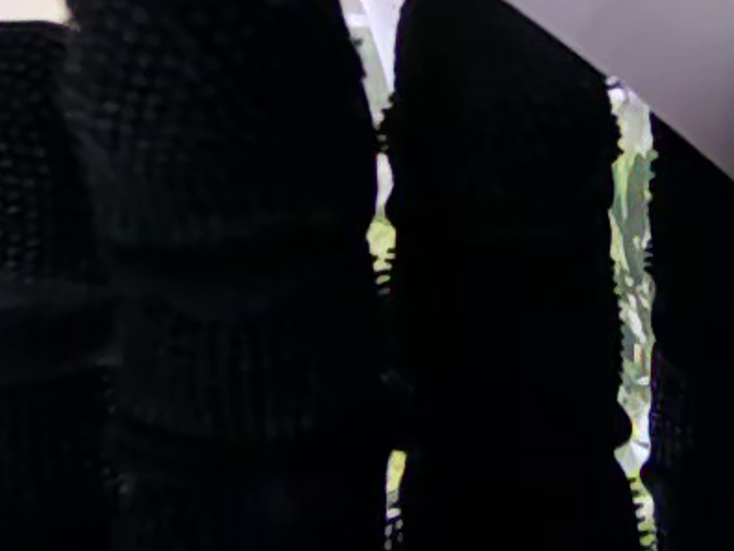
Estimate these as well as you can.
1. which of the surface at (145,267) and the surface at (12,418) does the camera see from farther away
The surface at (12,418) is the more distant one.
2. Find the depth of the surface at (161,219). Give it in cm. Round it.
The camera is 7 centimeters from the surface at (161,219).
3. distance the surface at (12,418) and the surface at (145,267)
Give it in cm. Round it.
I'd say 4 centimeters.
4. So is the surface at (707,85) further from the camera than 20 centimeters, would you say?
No.
